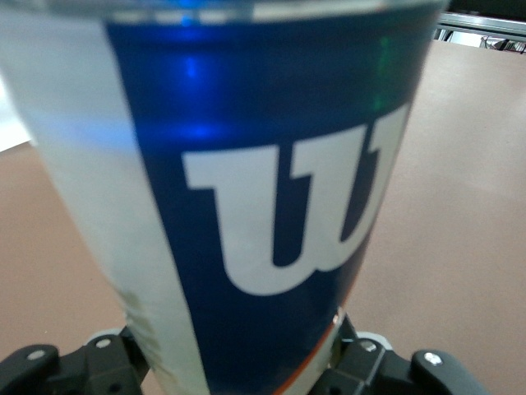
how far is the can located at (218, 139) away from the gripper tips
12.6 cm
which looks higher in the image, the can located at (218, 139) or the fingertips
the can located at (218, 139)
